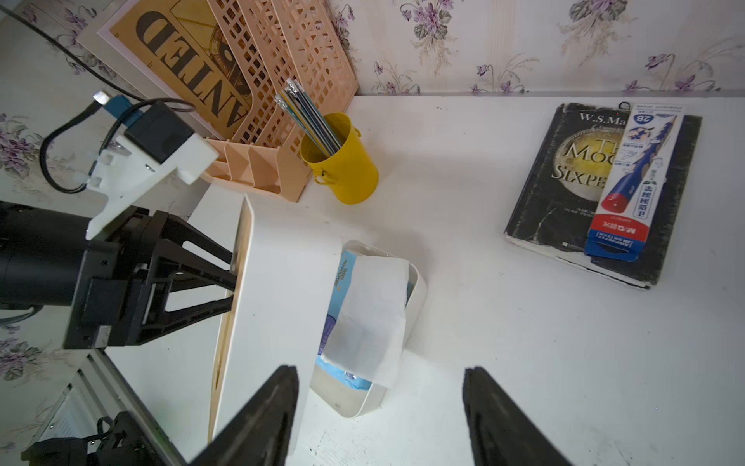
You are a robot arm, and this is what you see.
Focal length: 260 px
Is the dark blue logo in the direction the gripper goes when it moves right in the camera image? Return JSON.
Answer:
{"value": "yes"}
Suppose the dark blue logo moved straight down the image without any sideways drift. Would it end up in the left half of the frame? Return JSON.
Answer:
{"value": "no"}
